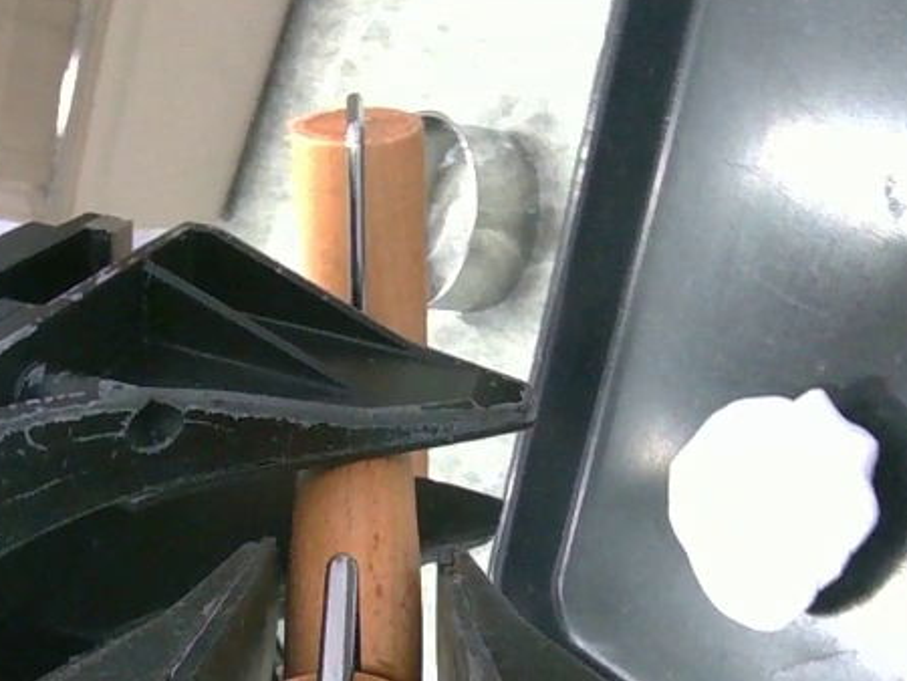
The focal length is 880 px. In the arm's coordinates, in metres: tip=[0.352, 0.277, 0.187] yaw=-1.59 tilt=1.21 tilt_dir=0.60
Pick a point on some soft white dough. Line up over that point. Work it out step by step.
Soft white dough: pixel (772, 496)
Spot straight below the gripper: (355, 561)
Gap right in the picture ≈ -0.020 m, ignoring height (the point only appears right of the landing spot because of the viewpoint)
Gap up in the picture ≈ 0.006 m
Picture right, in the arm's axes = (cos(yaw), sin(yaw)) = (cos(-1.59), sin(-1.59)) = (-0.019, -1.000)
Picture up, in the arm's axes = (-sin(yaw), cos(yaw)) = (1.000, -0.019)
Move = gap right × picture right + gap up × picture up = -0.020 × (-0.019, -1.000) + 0.006 × (1.000, -0.019) = (0.006, 0.020) m
Target = tip + move = (0.352, 0.277) + (0.006, 0.020) = (0.358, 0.297) m
Length of the move = √(0.006² + 0.020²) = 0.021 m
Already lined up (within 0.02 m)? 0.021 ≥ 0.02, so no
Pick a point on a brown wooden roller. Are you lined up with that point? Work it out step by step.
Brown wooden roller: pixel (357, 496)
Spot straight below the gripper: (355, 561)
Gap right in the picture ≈ -0.005 m
Gap up in the picture ≈ 0.010 m
Picture right, in the arm's axes = (cos(yaw), sin(yaw)) = (cos(-1.59), sin(-1.59)) = (-0.019, -1.000)
Picture up, in the arm's axes = (-sin(yaw), cos(yaw)) = (1.000, -0.019)
Move = gap right × picture right + gap up × picture up = -0.005 × (-0.019, -1.000) + 0.010 × (1.000, -0.019) = (0.010, 0.005) m
Target = tip + move = (0.352, 0.277) + (0.010, 0.005) = (0.362, 0.282) m
Length of the move = √(0.010² + 0.005²) = 0.011 m
Lined up (within 0.02 m)? 0.011 < 0.02, so yes
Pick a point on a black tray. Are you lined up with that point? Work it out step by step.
Black tray: pixel (897, 218)
Spot straight below the gripper: (355, 561)
Gap right in the picture ≈ 0.003 m
Gap up in the picture ≈ 0.081 m
Picture right, in the arm's axes = (cos(yaw), sin(yaw)) = (cos(-1.59), sin(-1.59)) = (-0.019, -1.000)
Picture up, in the arm's axes = (-sin(yaw), cos(yaw)) = (1.000, -0.019)
Move = gap right × picture right + gap up × picture up = 0.003 × (-0.019, -1.000) + 0.081 × (1.000, -0.019) = (0.081, -0.005) m
Target = tip + move = (0.352, 0.277) + (0.081, -0.005) = (0.433, 0.272) m
Length of the move = √(0.081² + (-0.005)²) = 0.081 m
Lined up (within 0.02 m)? 0.081 ≥ 0.02, so no
